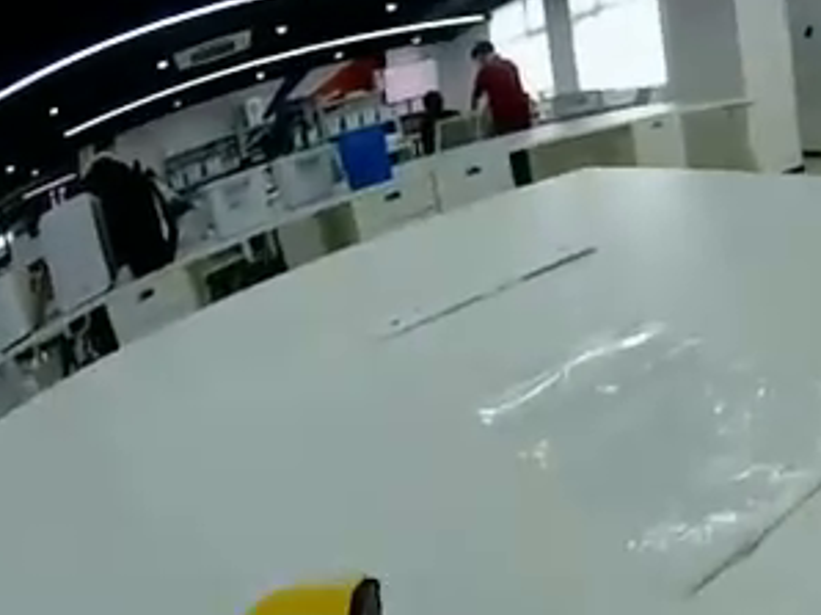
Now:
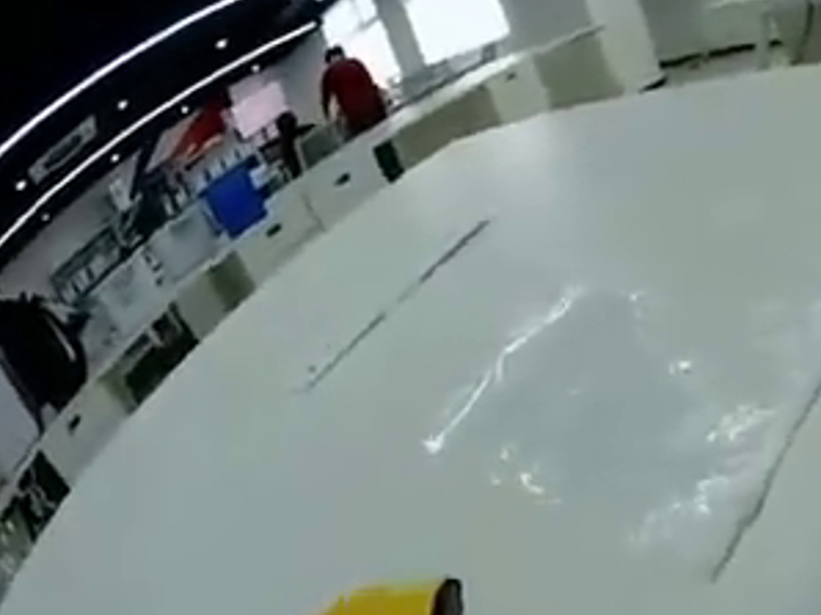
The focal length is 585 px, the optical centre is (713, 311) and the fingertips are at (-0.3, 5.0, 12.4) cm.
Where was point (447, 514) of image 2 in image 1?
[473, 481]
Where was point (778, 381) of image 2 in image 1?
[808, 450]
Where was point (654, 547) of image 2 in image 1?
[648, 558]
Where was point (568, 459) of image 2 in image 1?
[600, 465]
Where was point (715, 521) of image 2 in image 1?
[711, 550]
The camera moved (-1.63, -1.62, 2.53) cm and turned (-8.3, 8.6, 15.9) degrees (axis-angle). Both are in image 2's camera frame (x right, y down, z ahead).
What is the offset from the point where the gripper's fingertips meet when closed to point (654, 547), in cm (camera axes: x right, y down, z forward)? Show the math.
Same point in image 1: (648, 558)
Lens distortion: large, but it has little effect on this depth
With the camera's turn undone = (648, 558) rotated by (8.3, -8.6, -15.9) degrees = (621, 488)
Parallax in y = 488 - 547 = -59 px
Pixels from centre = 488 - 311 = 177 px
Depth = (focal length × move down - pixels from centre × move ahead) / parallax = (585 × (-1.62) - 177 × 2.53) / (-59) = (-947.7 - 447.81) / (-59) = -1395.51 / (-59) = 23.7 cm
Right of the camera ≈ -2.6 cm
Down from the camera ≈ 10.2 cm
From the fingertips = (right, down, depth) - fingertips = (-2.6, 10.2, 23.7) - (-0.3, 5.0, 12.4) = (-2.3, 5.2, 11.3) cm
Would the fingertips close on that exact spot? no
